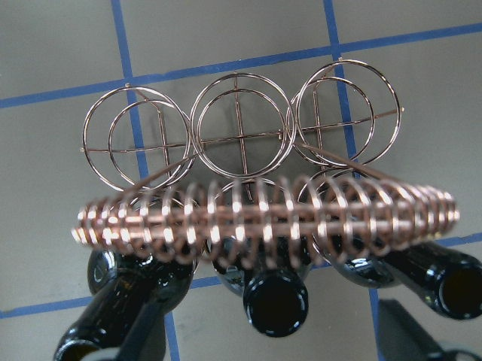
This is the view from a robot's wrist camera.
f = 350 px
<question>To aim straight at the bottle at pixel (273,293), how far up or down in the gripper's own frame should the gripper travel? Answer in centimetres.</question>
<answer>1.3 centimeters up.</answer>
